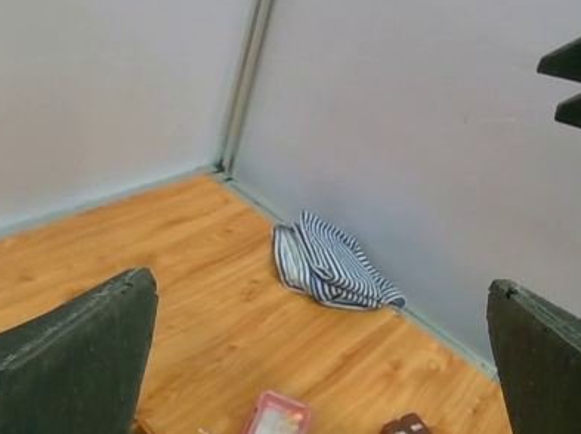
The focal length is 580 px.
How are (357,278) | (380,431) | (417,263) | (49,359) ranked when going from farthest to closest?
(417,263), (357,278), (380,431), (49,359)

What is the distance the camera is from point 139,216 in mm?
929

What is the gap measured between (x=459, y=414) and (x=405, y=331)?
150mm

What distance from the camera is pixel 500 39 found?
776mm

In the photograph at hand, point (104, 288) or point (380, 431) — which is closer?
point (104, 288)

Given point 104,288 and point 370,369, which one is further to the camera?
point 370,369

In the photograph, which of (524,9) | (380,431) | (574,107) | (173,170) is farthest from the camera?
(173,170)

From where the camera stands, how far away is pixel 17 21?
698 millimetres

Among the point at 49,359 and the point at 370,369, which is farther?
the point at 370,369

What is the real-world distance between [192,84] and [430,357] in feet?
1.932

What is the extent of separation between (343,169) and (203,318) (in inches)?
14.76

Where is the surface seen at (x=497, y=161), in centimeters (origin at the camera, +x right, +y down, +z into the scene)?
(30.3, -8.1, 83.0)

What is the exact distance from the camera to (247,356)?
750 mm

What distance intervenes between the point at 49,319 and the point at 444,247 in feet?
2.855

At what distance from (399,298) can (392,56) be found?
37.9cm

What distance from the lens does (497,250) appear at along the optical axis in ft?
2.851

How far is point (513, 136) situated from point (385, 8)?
0.275 metres

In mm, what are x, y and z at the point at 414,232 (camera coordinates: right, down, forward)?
(207, 26, 952)

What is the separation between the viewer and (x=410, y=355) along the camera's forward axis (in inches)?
32.59

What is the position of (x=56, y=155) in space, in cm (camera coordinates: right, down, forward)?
(-33.7, -8.9, 84.9)

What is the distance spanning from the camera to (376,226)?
0.997m

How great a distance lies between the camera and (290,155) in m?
1.069

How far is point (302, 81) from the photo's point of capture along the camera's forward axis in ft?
3.292
